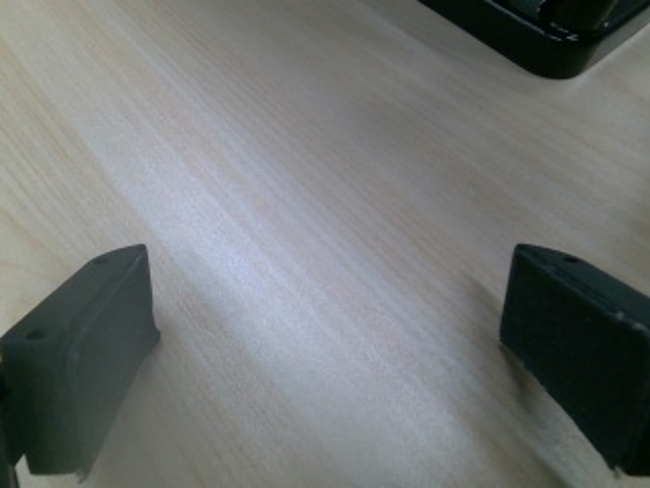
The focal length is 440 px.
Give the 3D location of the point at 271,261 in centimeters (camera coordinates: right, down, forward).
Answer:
(-1.4, 0.4, 11.0)

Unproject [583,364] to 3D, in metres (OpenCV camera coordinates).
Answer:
(0.041, 0.019, 0.074)

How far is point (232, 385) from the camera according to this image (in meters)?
0.095

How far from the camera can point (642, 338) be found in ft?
0.210

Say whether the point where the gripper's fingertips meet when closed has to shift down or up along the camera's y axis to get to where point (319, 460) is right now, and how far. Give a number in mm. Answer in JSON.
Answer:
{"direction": "down", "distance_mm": 37}

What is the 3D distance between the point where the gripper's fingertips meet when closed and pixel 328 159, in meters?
0.034

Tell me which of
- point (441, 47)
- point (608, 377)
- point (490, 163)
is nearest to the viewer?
point (608, 377)

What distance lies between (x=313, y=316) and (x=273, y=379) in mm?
17

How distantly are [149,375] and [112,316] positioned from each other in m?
0.035

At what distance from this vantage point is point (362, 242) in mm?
114

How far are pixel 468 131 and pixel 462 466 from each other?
3.57 inches

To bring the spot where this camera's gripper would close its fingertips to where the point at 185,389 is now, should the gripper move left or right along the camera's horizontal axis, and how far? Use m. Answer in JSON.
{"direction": "left", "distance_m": 0.030}

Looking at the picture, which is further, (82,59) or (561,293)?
(82,59)

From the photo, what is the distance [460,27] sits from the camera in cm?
15.7

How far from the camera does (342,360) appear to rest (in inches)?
3.92

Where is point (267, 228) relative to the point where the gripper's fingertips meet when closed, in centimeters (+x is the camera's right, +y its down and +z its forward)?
(-1.4, -1.0, 0.2)

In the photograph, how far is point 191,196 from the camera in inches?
4.64

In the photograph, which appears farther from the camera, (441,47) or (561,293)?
(441,47)

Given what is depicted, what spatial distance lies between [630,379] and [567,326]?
0.50 inches

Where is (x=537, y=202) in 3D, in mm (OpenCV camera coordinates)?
(57, -11, 124)

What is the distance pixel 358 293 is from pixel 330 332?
1.2cm

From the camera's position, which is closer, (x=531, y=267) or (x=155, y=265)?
(x=531, y=267)

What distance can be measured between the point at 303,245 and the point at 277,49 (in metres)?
0.075

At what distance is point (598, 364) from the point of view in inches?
2.82

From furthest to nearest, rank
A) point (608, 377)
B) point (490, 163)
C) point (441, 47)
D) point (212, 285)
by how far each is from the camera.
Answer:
1. point (441, 47)
2. point (490, 163)
3. point (212, 285)
4. point (608, 377)

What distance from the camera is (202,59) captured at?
144 millimetres

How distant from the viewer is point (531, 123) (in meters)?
0.138
